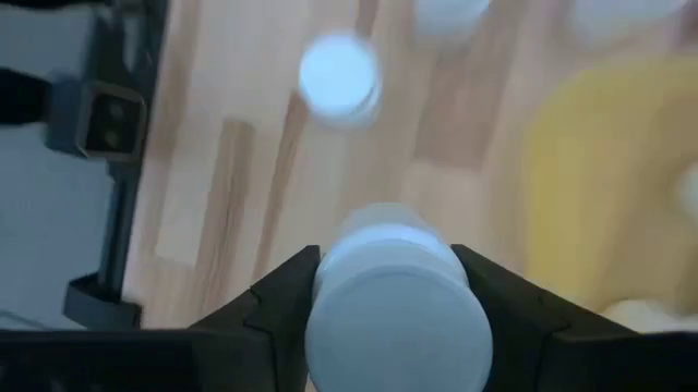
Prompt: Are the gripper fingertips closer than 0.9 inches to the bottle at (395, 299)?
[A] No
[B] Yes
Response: [A] No

